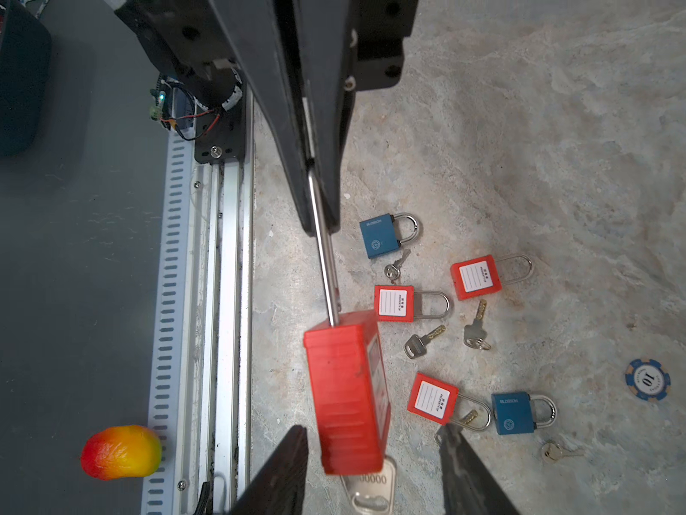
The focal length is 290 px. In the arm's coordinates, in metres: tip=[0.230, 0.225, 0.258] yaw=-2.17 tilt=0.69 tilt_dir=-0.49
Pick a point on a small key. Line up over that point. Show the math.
Small key: pixel (393, 269)
Where the gripper would land: (362, 443)
Error right in the picture ~ 0.016 m
Error up in the picture ~ 0.114 m
Picture right, in the arm's axes = (cos(yaw), sin(yaw)) = (cos(-2.17), sin(-2.17)) = (-0.564, -0.826)
Picture up, in the arm's axes = (-sin(yaw), cos(yaw)) = (0.826, -0.564)
Move = error right * picture right + error up * picture up = 0.016 * (-0.564, -0.826) + 0.114 * (0.826, -0.564) = (0.085, -0.078) m
New position = tip + move = (0.230, 0.225) + (0.085, -0.078) = (0.315, 0.147) m
Length of the move = sqrt(0.085**2 + (-0.078)**2) = 0.115 m
Lined up before moving (within 0.02 m)? 0.115 >= 0.02, so no
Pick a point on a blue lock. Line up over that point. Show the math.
Blue lock: pixel (510, 404)
Where the gripper would land: (362, 443)
Error right in the picture ~ 0.134 m
Error up in the picture ~ -0.028 m (measured parallel to the ground, though from here the point appears above the landing spot)
Picture right, in the arm's axes = (cos(yaw), sin(yaw)) = (cos(-2.17), sin(-2.17)) = (-0.564, -0.826)
Picture up, in the arm's axes = (-sin(yaw), cos(yaw)) = (0.826, -0.564)
Move = error right * picture right + error up * picture up = 0.134 * (-0.564, -0.826) + (-0.028) * (0.826, -0.564) = (-0.099, -0.095) m
New position = tip + move = (0.230, 0.225) + (-0.099, -0.095) = (0.131, 0.130) m
Length of the move = sqrt((-0.099)**2 + (-0.095)**2) = 0.137 m
Lined up before moving (within 0.02 m)? 0.137 >= 0.02, so no
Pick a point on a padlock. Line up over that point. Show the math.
Padlock: pixel (382, 242)
Where the gripper would land: (362, 443)
Error right in the picture ~ 0.004 m
Error up in the picture ~ 0.142 m
Picture right, in the arm's axes = (cos(yaw), sin(yaw)) = (cos(-2.17), sin(-2.17)) = (-0.564, -0.826)
Picture up, in the arm's axes = (-sin(yaw), cos(yaw)) = (0.826, -0.564)
Move = error right * picture right + error up * picture up = 0.004 * (-0.564, -0.826) + 0.142 * (0.826, -0.564) = (0.115, -0.083) m
New position = tip + move = (0.230, 0.225) + (0.115, -0.083) = (0.345, 0.142) m
Length of the move = sqrt(0.115**2 + (-0.083)**2) = 0.142 m
Lined up before moving (within 0.02 m)? 0.142 >= 0.02, so no
